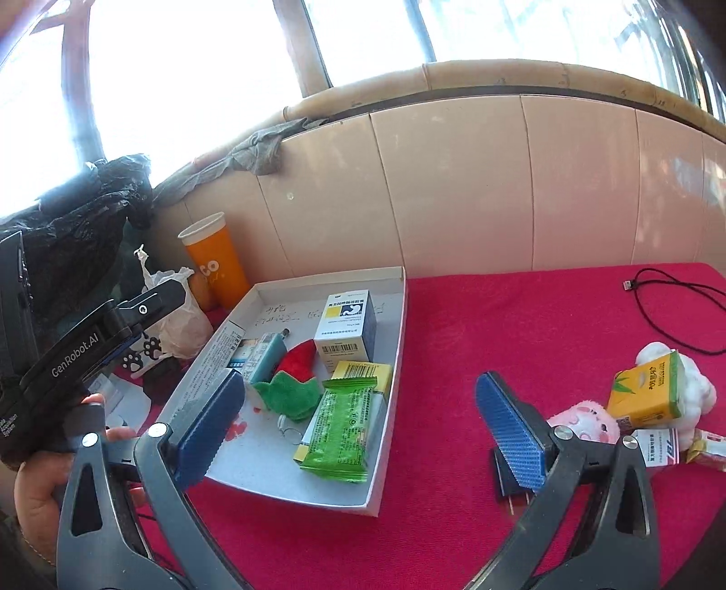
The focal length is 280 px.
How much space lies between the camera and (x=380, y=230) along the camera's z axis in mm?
397

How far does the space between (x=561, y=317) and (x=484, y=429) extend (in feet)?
0.56

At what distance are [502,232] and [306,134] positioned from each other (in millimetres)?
305

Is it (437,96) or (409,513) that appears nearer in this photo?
(409,513)

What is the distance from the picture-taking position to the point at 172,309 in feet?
0.47

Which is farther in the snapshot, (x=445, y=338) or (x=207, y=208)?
(x=207, y=208)

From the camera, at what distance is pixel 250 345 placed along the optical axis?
33.5cm

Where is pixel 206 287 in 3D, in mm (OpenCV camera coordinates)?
(-272, -17, 445)

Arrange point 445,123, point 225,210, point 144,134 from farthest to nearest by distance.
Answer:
point 144,134 → point 225,210 → point 445,123

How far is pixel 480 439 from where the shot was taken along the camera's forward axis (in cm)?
19.4

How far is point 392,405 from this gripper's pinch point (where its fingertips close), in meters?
0.11

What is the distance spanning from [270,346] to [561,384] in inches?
11.72

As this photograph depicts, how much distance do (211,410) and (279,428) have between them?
0.558 feet

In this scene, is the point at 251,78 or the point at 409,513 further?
the point at 251,78

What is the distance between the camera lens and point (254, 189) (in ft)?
1.34

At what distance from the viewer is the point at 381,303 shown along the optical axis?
387 millimetres

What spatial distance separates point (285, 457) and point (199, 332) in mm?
234

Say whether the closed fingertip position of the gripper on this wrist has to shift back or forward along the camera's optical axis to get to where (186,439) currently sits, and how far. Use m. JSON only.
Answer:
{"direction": "back", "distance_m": 0.066}

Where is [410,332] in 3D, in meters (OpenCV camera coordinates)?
(0.061, 0.043, 0.329)

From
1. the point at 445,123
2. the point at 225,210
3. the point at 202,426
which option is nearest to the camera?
the point at 202,426

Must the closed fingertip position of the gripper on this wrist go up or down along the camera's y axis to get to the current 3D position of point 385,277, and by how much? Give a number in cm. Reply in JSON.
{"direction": "up", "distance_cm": 6.4}

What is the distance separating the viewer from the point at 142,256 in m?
0.29

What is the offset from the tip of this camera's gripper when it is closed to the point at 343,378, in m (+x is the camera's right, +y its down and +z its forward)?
(-0.016, 0.037, 0.117)

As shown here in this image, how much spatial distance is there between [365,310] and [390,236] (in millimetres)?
149

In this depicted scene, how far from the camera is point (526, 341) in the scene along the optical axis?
0.26 meters

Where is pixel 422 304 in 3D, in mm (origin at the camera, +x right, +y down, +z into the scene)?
(84, 10, 367)

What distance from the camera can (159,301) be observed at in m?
0.13
